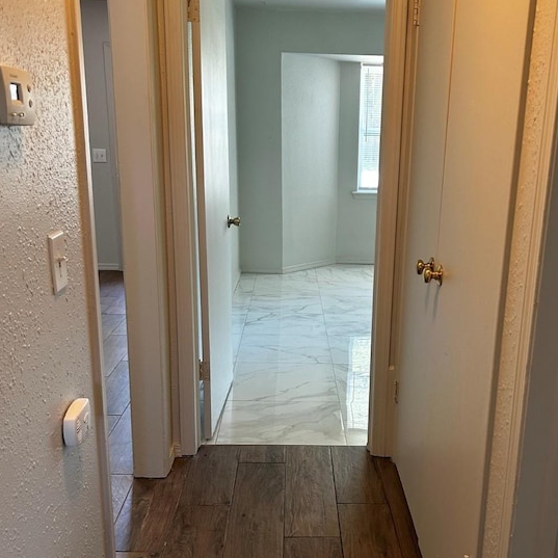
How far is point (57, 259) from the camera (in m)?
1.227
